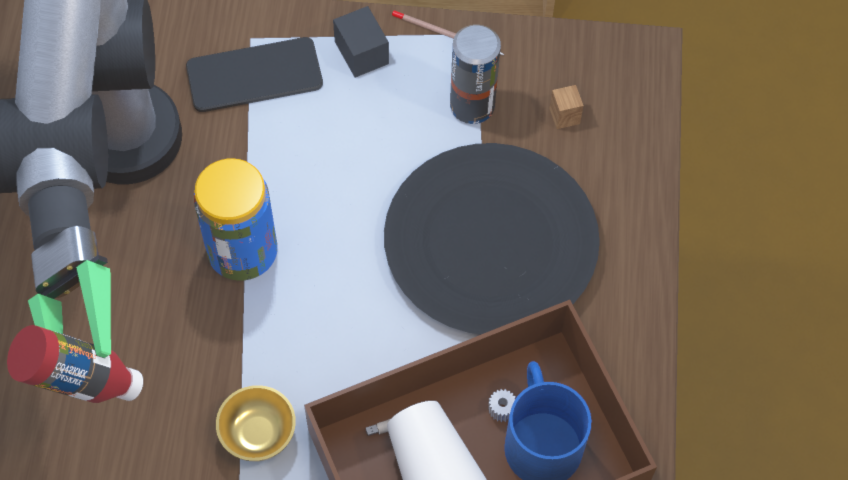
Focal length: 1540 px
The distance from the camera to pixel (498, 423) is 5.4 ft.
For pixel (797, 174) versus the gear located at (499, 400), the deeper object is pixel (797, 174).
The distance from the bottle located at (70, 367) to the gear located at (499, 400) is 1.5 ft.
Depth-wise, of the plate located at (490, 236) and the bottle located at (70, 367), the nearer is the bottle.
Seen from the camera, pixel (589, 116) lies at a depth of 6.0 ft.
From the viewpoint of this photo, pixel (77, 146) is 5.0 ft away.
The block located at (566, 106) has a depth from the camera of 5.8 ft.
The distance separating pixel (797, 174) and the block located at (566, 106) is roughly 3.8 ft.
